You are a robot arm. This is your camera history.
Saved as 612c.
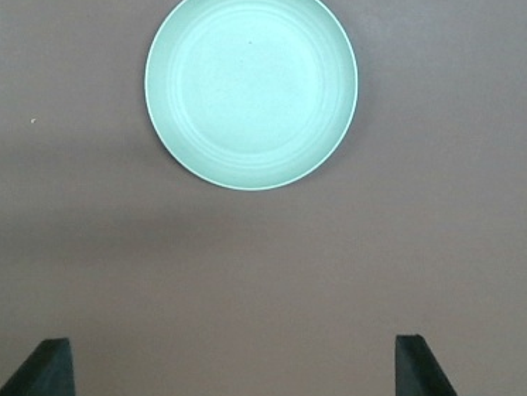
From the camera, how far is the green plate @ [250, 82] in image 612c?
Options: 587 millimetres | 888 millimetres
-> 587 millimetres
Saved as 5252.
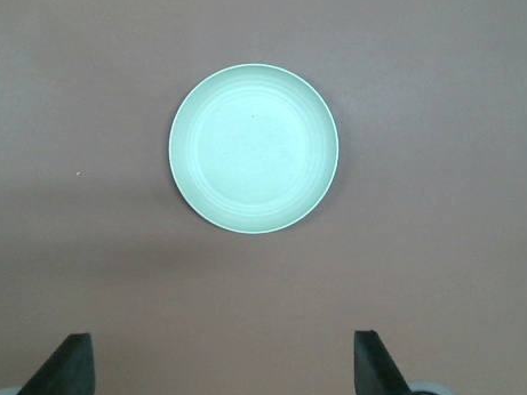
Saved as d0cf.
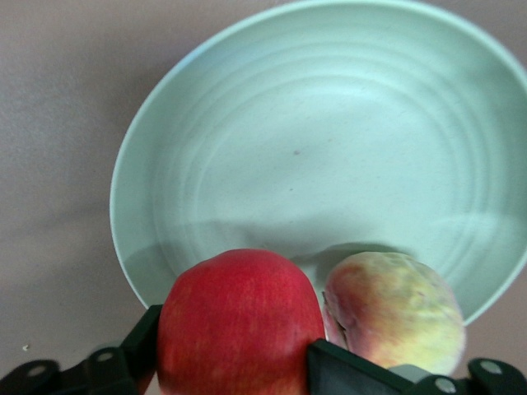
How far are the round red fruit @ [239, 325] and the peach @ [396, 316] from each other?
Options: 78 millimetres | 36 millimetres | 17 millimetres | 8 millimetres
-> 78 millimetres
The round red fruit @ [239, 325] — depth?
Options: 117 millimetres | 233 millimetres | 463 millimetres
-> 117 millimetres
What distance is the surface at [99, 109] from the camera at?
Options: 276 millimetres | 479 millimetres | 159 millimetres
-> 159 millimetres
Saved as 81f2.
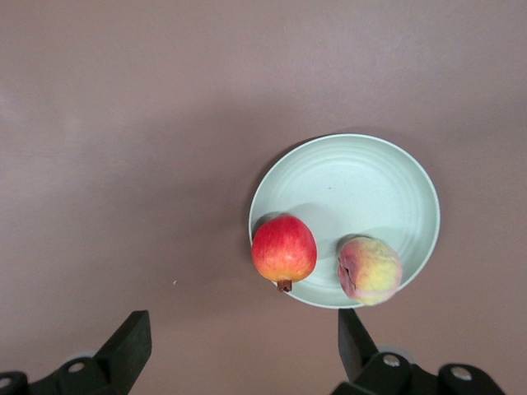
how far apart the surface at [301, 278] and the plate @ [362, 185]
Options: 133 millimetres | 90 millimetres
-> 133 millimetres
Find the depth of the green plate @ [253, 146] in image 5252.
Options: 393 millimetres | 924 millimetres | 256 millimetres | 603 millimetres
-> 603 millimetres
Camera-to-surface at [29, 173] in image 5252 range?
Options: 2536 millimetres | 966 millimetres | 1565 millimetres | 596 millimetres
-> 596 millimetres
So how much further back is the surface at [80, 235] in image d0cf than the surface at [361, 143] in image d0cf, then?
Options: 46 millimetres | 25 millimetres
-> 25 millimetres
